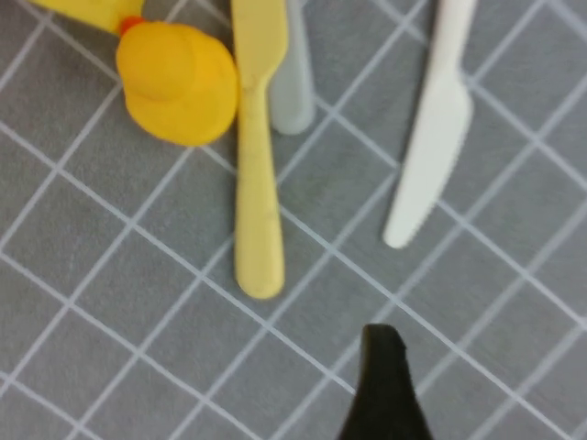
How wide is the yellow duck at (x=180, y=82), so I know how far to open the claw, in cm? About 4.7cm, judging by the image.
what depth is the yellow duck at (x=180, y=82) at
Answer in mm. About 213mm.
